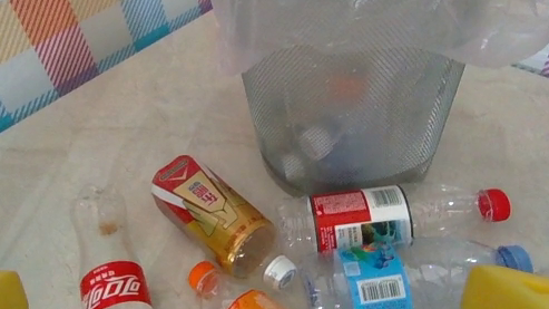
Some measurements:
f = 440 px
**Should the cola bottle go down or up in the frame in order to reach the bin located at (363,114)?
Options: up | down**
up

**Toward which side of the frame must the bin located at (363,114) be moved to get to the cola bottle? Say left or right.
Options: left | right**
left

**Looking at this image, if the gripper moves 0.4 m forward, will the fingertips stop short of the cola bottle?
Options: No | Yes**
No

